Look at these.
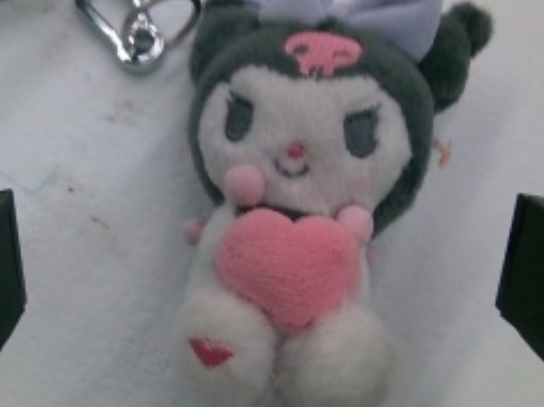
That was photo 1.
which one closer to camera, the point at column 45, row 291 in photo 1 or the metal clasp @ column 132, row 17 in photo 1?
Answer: The point at column 45, row 291 in photo 1 is nearer.
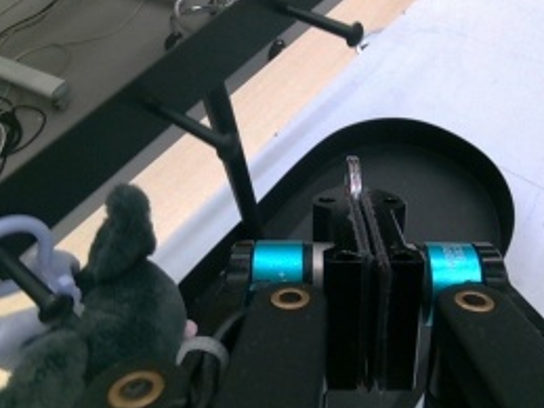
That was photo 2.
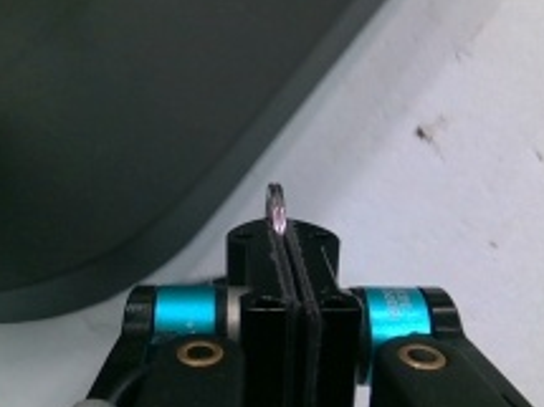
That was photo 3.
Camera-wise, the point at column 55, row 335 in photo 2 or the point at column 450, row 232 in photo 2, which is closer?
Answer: Going with the point at column 55, row 335 in photo 2.
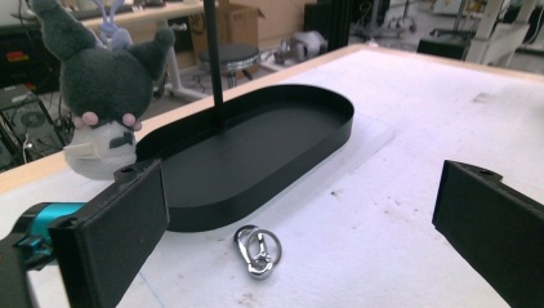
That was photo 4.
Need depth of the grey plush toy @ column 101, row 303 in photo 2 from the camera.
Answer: Around 0.180 m.
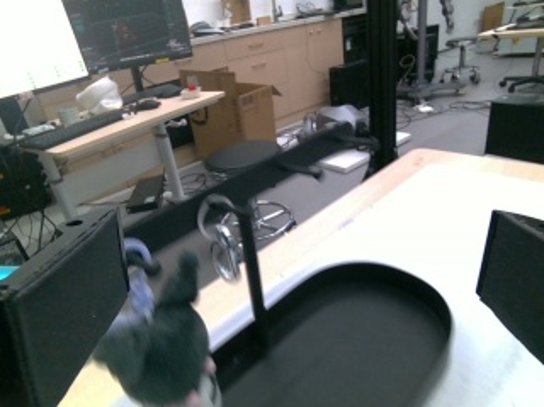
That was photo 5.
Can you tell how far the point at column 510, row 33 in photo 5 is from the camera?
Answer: It's about 1.696 m away.
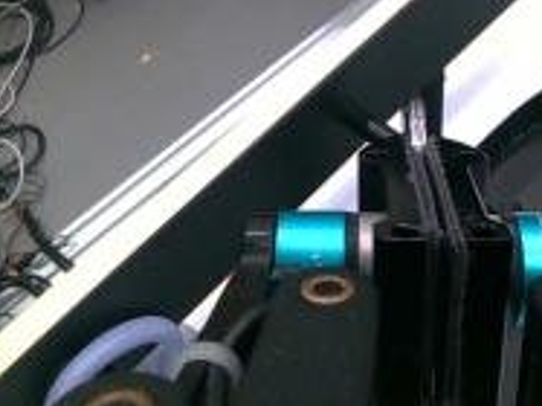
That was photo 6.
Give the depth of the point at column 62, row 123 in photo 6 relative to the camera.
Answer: Around 1.299 m.
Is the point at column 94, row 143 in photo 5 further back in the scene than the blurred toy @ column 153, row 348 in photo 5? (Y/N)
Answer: Y.
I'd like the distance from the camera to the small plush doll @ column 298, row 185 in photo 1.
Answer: About 0.117 m.
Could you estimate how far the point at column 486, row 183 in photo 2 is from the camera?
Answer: That's 0.322 m.
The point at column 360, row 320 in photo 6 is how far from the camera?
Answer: Depth: 0.067 m.
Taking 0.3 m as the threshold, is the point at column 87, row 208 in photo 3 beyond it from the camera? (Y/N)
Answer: N.
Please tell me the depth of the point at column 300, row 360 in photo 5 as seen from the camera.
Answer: Approximately 0.343 m.
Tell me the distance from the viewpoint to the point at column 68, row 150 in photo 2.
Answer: 0.148 m, roughly.
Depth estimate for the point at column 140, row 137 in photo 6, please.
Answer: Approximately 1.238 m.
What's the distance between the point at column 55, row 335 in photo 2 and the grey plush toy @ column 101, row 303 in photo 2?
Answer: It's about 0.020 m.
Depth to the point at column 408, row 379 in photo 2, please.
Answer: Somewhere near 0.085 m.
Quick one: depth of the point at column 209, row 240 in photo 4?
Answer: Looks like 0.229 m.
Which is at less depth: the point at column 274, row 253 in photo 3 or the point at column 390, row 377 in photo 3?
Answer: The point at column 390, row 377 in photo 3, by the look of it.
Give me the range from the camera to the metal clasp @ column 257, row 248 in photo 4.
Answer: The metal clasp @ column 257, row 248 in photo 4 sits about 0.221 m away.
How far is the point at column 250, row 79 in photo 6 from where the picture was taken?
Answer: I'd estimate 1.238 m.
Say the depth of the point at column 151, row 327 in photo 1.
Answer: Looks like 0.147 m.
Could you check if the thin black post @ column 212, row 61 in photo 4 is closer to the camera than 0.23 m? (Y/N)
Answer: N.
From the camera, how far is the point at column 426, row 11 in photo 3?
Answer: It's 0.219 m away.
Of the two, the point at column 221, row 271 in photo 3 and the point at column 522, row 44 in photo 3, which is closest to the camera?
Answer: The point at column 221, row 271 in photo 3, it seems.
